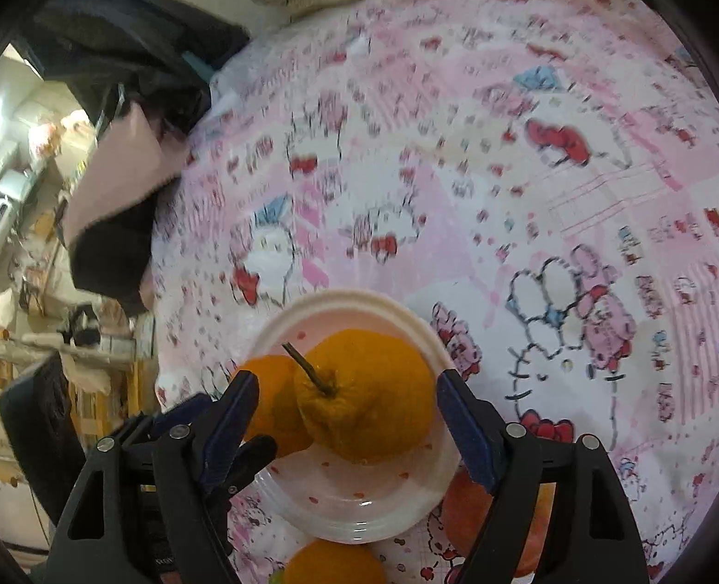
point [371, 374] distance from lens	12 centimeters.
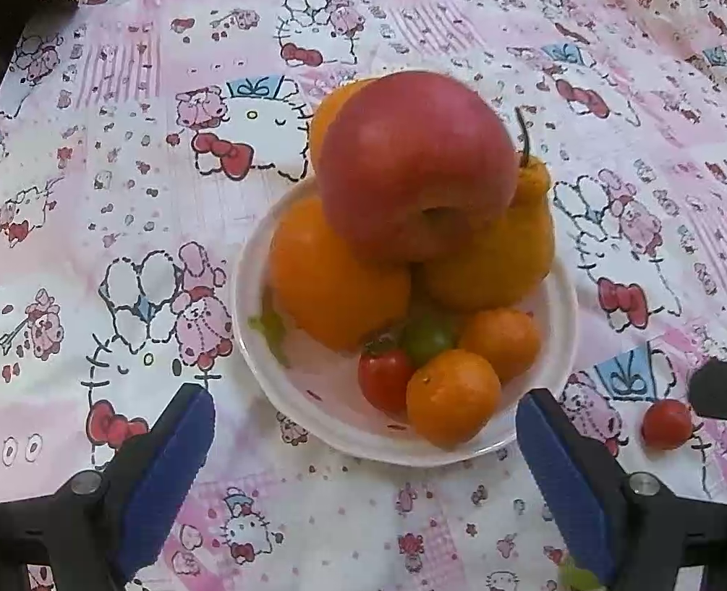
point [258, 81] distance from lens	36 centimeters.
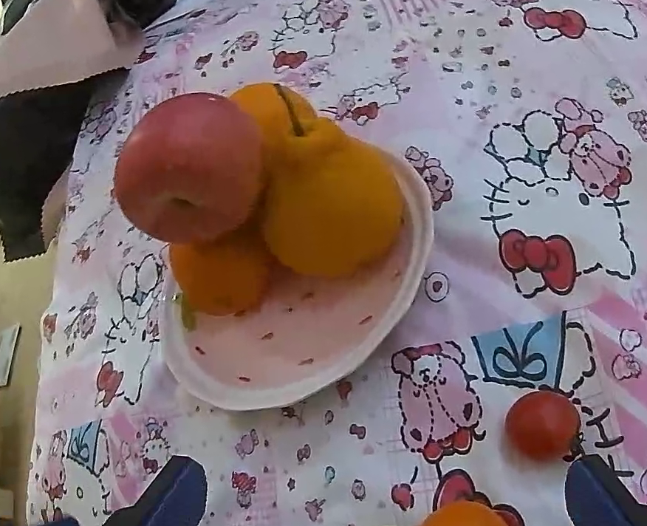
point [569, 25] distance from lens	29 centimeters.
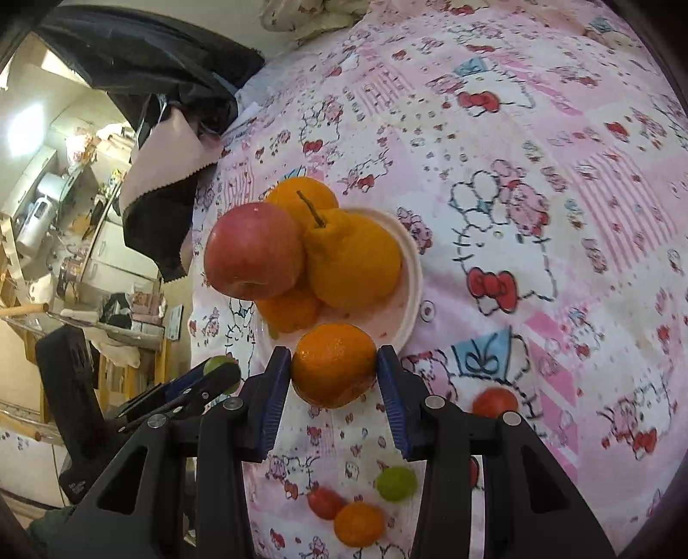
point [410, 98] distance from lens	28 centimeters.
